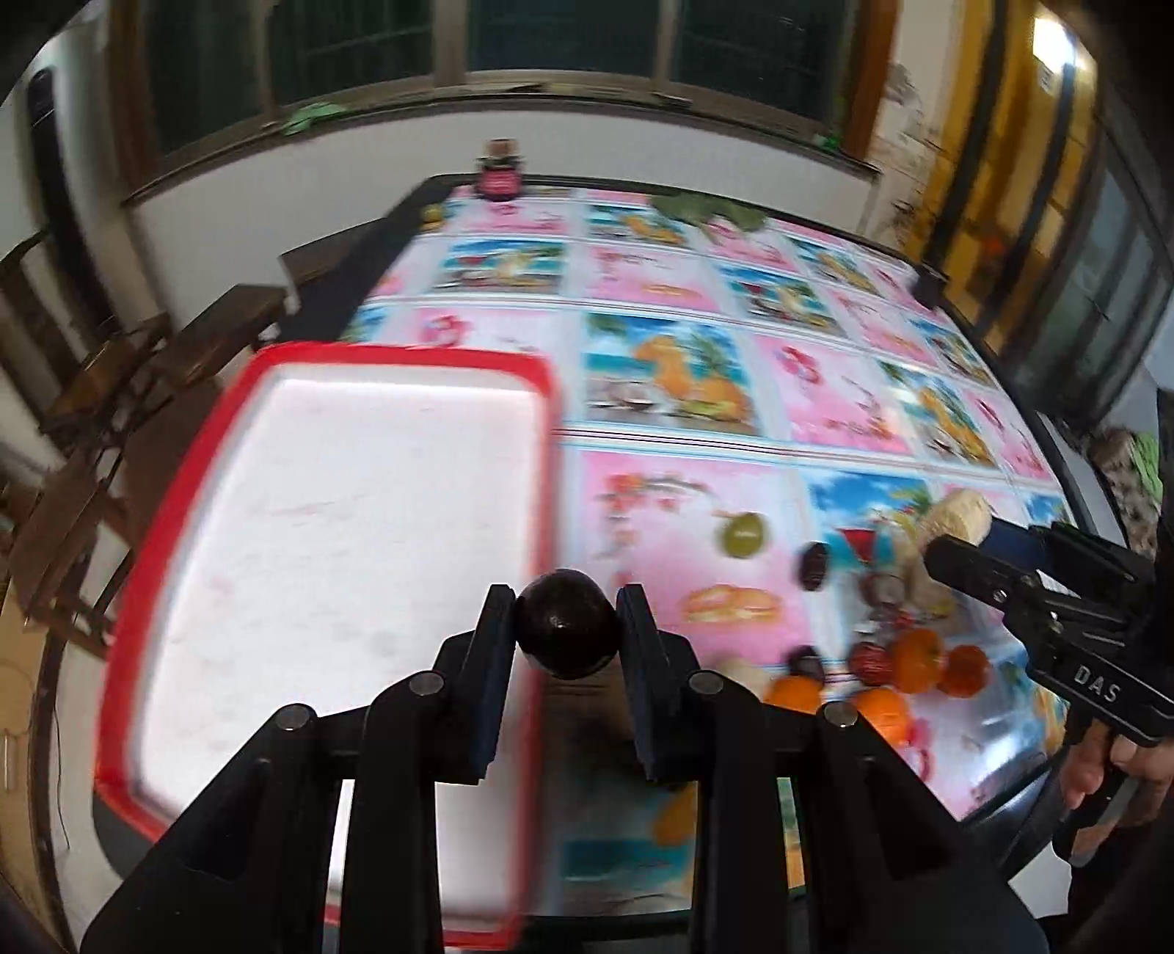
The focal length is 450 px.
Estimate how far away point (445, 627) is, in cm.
19.0
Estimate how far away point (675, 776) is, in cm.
6.4
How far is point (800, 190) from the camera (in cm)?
110.3
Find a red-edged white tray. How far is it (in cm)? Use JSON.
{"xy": [331, 529], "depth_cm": 21.2}
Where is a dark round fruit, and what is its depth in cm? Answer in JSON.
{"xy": [567, 624], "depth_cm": 10.5}
